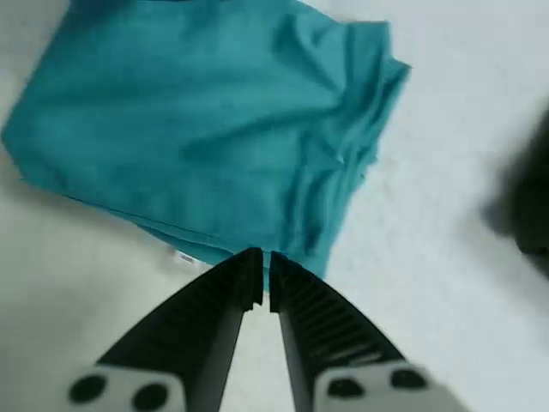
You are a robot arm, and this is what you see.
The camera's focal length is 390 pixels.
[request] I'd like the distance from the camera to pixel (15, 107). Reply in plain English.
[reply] Relative to the camera, pixel (15, 107) sits at a depth of 194 millimeters.
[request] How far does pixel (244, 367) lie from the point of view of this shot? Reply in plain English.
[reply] Relative to the camera, pixel (244, 367) sits at a depth of 200 millimeters.
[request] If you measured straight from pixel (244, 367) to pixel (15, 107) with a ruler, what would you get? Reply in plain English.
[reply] In the real scene, pixel (244, 367) and pixel (15, 107) are separated by 175 millimeters, point to point.
